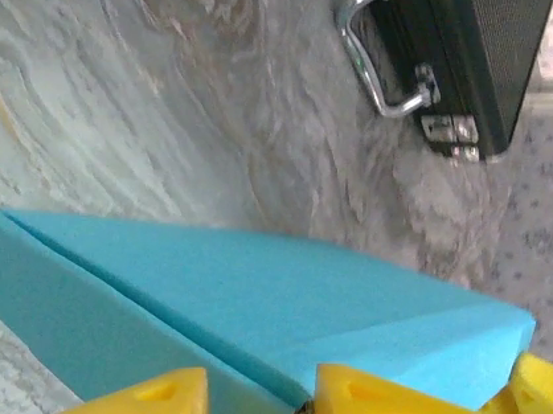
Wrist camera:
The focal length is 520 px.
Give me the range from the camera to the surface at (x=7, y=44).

0.166 m

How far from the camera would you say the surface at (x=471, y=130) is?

0.401 m

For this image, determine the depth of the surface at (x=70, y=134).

0.189 m

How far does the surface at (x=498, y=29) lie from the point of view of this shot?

0.370 m

